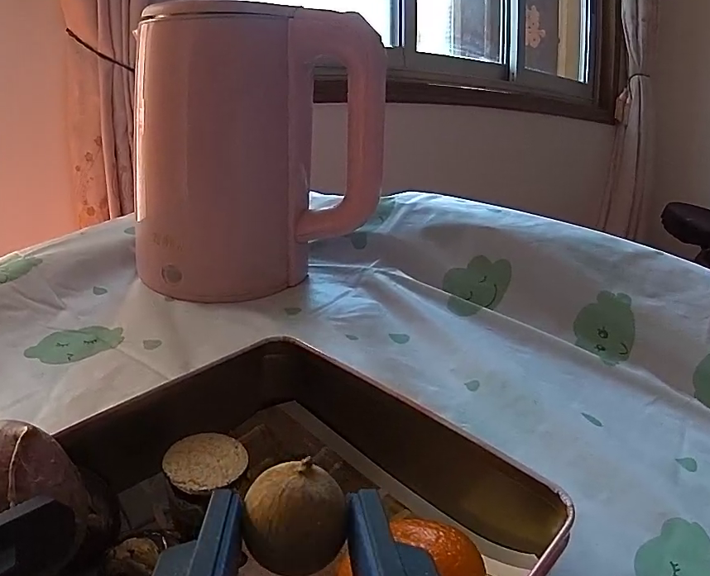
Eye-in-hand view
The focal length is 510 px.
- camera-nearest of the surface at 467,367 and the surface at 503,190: surface at 467,367
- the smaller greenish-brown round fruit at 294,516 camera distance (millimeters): 104
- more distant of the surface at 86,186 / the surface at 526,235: surface at 86,186
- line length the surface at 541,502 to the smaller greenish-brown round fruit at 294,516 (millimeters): 92
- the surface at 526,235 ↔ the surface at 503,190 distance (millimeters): 1433
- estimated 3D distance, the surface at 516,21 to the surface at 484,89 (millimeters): 372
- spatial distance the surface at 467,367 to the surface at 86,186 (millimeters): 834
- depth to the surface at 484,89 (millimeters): 1497
